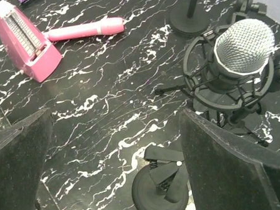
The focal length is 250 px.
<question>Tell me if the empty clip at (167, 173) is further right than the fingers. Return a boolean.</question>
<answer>true</answer>
